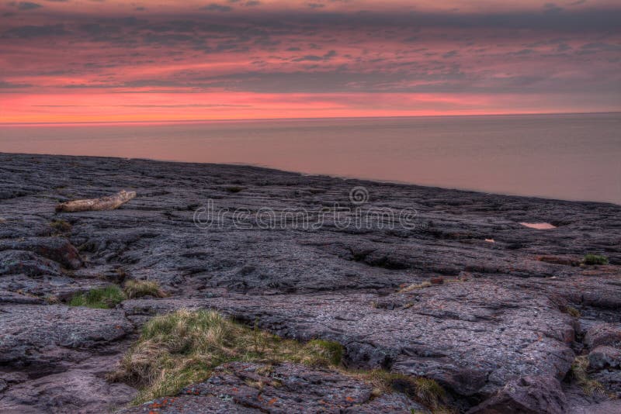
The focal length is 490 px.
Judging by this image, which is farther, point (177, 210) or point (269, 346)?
point (177, 210)

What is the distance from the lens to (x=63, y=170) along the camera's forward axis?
3847 cm

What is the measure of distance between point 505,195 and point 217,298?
3310cm

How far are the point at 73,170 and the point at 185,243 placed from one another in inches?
1065

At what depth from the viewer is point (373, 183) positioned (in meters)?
46.1

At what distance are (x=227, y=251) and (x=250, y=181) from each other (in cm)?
2549

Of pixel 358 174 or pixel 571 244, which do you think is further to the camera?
pixel 358 174

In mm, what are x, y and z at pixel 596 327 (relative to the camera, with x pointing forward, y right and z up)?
(9445, 5500, -2321)

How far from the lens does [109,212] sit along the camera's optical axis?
21.8 m

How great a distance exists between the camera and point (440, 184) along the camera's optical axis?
54438 millimetres

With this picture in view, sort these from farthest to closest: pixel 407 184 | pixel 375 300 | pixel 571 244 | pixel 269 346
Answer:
pixel 407 184, pixel 571 244, pixel 375 300, pixel 269 346

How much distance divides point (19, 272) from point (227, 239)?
6938mm

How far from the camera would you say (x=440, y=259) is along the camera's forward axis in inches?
640

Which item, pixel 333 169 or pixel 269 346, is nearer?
pixel 269 346

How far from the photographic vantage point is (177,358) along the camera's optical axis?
7.59m

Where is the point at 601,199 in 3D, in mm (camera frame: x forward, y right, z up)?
(42500, 25218, 638)

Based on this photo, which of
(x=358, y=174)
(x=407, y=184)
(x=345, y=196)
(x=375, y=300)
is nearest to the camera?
(x=375, y=300)

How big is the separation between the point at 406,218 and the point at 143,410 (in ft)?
68.2

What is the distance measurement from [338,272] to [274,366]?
285 inches

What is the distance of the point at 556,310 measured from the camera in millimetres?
10367

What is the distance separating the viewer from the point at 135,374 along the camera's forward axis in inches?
287

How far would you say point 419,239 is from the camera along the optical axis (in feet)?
68.6

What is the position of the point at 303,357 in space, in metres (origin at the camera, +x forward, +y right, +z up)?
(7.62, -0.10, -2.33)
